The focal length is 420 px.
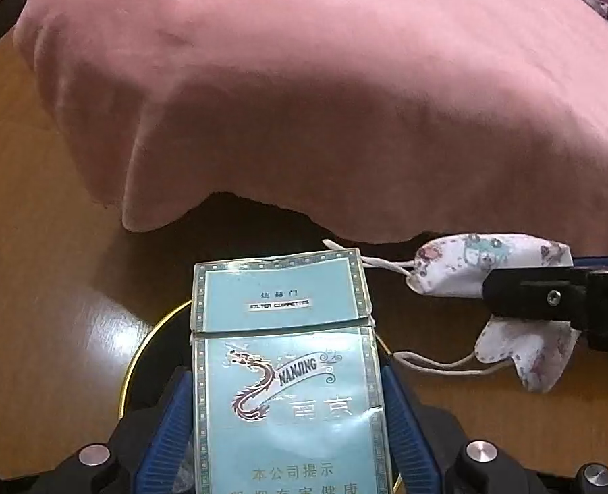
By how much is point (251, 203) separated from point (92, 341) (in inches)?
12.67

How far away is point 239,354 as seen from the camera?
0.110 m

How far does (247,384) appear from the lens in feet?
0.347

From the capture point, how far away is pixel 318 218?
0.387 metres

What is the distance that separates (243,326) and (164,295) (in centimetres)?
46.7

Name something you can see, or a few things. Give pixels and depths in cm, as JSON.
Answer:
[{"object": "mask", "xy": [485, 265], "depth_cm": 14.8}, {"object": "bin", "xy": [148, 353], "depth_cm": 28.8}, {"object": "pack", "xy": [293, 420], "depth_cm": 10.0}]

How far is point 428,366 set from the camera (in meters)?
0.611

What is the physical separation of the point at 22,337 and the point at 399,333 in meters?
0.554

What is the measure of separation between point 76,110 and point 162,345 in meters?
0.219

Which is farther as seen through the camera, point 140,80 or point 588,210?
point 588,210

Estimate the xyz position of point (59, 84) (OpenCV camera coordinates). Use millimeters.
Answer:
(-215, -148, 303)

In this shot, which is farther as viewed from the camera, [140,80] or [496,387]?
[496,387]

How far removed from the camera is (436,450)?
0.246 feet

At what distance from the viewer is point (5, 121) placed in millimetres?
613

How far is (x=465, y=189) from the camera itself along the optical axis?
0.356 meters

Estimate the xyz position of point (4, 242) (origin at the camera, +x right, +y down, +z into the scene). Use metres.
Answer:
(-0.449, -0.014, 0.508)

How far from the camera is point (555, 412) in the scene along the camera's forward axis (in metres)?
0.633

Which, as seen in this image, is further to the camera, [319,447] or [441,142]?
[441,142]
